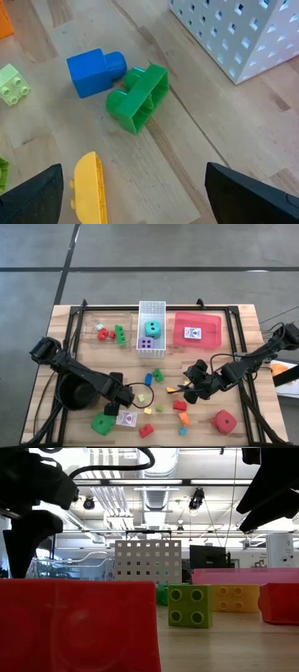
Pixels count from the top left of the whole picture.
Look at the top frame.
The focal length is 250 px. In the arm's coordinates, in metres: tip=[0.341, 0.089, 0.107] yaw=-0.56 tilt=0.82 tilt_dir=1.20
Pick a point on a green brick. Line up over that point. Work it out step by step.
Green brick: at (139, 97)
Where the gripper would land: (156, 214)
Error right in the picture: about -0.008 m
Error up in the picture: about 0.099 m
Picture right, in the arm's axes = (cos(yaw), sin(yaw)) = (cos(-0.56), sin(-0.56)) = (0.847, -0.531)
Picture up, in the arm's axes = (-sin(yaw), cos(yaw)) = (0.531, 0.847)
Move = error right * picture right + error up * picture up = -0.008 * (0.847, -0.531) + 0.099 * (0.531, 0.847) = (0.046, 0.088) m
Target = tip + move = (0.341, 0.089) + (0.046, 0.088) = (0.387, 0.177) m
Length of the move = sqrt(0.046^2 + 0.088^2) = 0.099 m
Already lined up (within 0.02 m)? 0.099 >= 0.02, so no
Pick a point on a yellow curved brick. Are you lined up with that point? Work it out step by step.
Yellow curved brick: at (90, 193)
Where the gripper would land: (156, 214)
Error right in the picture: about -0.051 m
Error up in the picture: about 0.013 m
Picture right, in the arm's axes = (cos(yaw), sin(yaw)) = (cos(-0.56), sin(-0.56)) = (0.847, -0.531)
Picture up, in the arm's axes = (-sin(yaw), cos(yaw)) = (0.531, 0.847)
Move = error right * picture right + error up * picture up = -0.051 * (0.847, -0.531) + 0.013 * (0.531, 0.847) = (-0.036, 0.038) m
Target = tip + move = (0.341, 0.089) + (-0.036, 0.038) = (0.305, 0.127) m
Length of the move = sqrt((-0.036)^2 + 0.038^2) = 0.052 m
Lined up (within 0.02 m)? 0.052 >= 0.02, so no
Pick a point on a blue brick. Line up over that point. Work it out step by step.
Blue brick: at (94, 71)
Where the gripper would land: (156, 214)
Error right in the picture: about -0.052 m
Error up in the picture: about 0.132 m
Picture right, in the arm's axes = (cos(yaw), sin(yaw)) = (cos(-0.56), sin(-0.56)) = (0.847, -0.531)
Picture up, in the arm's axes = (-sin(yaw), cos(yaw)) = (0.531, 0.847)
Move = error right * picture right + error up * picture up = -0.052 * (0.847, -0.531) + 0.132 * (0.531, 0.847) = (0.026, 0.139) m
Target = tip + move = (0.341, 0.089) + (0.026, 0.139) = (0.367, 0.228) m
Length of the move = sqrt(0.026^2 + 0.139^2) = 0.141 m
Already lined up (within 0.02 m)? 0.141 >= 0.02, so no
